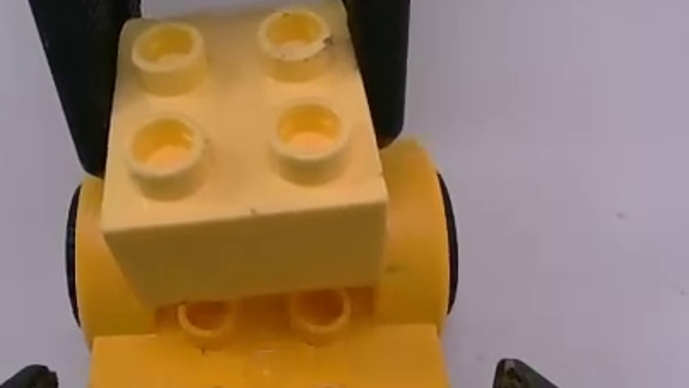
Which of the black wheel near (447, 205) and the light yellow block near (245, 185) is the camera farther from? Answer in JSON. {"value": "black wheel"}
